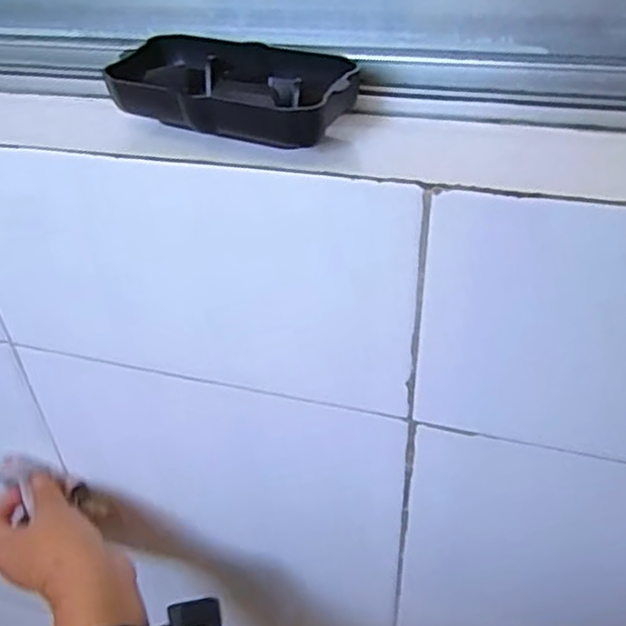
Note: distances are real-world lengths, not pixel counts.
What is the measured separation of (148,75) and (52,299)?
15.2 centimetres

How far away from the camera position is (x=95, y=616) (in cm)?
38.8

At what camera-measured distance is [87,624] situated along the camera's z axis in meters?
0.383

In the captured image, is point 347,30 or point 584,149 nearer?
point 584,149

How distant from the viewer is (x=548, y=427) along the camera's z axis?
0.328 m

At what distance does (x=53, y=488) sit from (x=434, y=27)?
0.395 m

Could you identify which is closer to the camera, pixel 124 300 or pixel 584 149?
pixel 584 149

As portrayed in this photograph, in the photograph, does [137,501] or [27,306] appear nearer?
[27,306]

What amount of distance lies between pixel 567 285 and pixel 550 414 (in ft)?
0.245

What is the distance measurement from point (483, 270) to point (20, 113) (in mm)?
245

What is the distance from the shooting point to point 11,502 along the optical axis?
0.486m

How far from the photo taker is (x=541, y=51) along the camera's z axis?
31.2 cm

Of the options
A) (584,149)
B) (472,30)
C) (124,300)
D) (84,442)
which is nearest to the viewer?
(584,149)

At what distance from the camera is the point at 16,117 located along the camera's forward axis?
337mm

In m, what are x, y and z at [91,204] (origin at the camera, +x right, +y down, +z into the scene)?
(-0.116, -0.056, 0.344)

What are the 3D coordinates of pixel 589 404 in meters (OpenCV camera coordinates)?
(0.129, 0.043, 0.316)

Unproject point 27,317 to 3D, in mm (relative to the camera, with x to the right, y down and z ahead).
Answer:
(-171, 3, 392)

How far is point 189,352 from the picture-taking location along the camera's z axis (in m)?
0.378

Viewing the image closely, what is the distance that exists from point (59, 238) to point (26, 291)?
1.83 inches

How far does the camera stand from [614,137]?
28.2 cm

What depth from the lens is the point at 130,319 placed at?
37.9cm

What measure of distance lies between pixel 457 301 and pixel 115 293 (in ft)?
0.627

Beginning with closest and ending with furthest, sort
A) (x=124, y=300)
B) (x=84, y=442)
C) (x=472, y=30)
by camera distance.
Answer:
(x=472, y=30), (x=124, y=300), (x=84, y=442)
